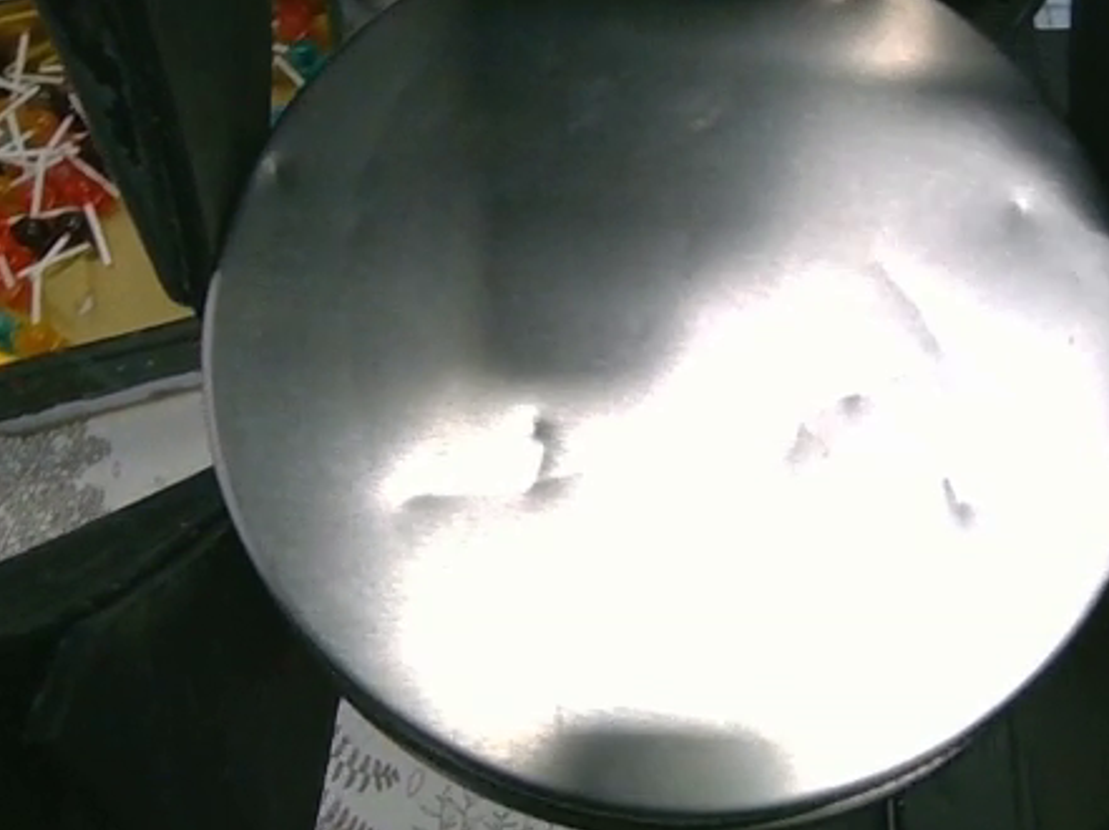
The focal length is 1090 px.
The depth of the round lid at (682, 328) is 9 cm.
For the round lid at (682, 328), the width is 8 cm.
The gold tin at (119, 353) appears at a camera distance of 39 cm.
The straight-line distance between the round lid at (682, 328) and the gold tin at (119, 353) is 36 cm.
